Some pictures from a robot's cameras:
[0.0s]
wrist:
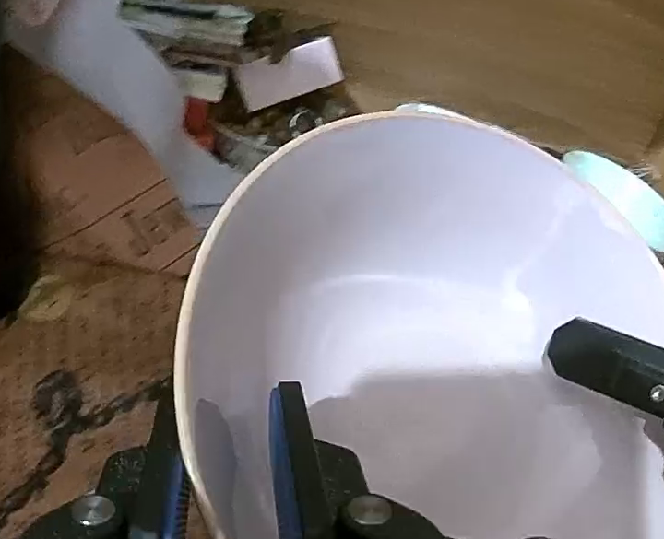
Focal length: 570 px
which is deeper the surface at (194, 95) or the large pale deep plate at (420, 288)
The surface at (194, 95).
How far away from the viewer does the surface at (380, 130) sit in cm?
15.2cm.
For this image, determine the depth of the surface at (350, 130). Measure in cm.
14.7cm.
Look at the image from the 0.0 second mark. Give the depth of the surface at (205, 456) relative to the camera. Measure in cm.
10.0cm.
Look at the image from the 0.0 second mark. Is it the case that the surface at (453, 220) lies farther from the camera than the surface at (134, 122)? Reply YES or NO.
NO.
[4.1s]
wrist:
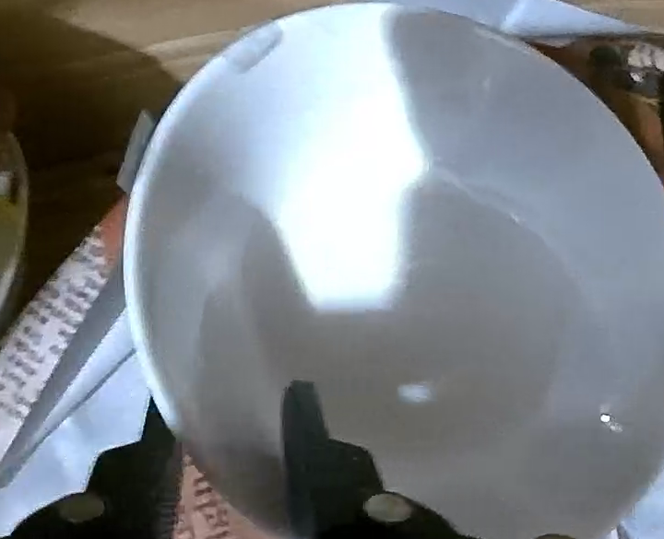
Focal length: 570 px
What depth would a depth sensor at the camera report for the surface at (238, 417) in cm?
11.8cm.
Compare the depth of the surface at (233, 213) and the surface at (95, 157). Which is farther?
The surface at (95, 157).
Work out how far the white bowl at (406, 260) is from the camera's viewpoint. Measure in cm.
16.3cm.
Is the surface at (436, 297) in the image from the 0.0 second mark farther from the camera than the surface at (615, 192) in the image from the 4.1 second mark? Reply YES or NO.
YES.
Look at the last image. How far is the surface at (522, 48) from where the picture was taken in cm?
14.7cm.
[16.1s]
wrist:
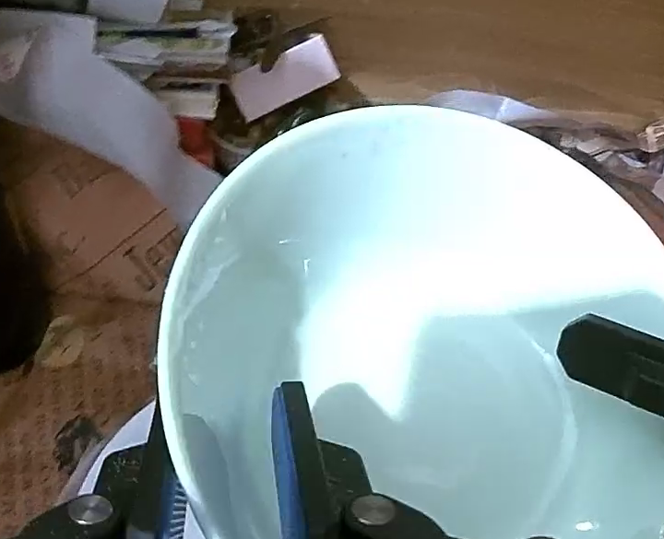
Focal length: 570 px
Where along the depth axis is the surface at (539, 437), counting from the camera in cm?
15.6cm.
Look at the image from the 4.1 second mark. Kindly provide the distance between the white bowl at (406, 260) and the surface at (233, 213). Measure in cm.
5.4cm.
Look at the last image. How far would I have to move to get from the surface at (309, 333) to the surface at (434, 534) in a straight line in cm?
8.3cm.
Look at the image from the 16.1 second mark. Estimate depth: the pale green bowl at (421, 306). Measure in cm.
16.9cm.
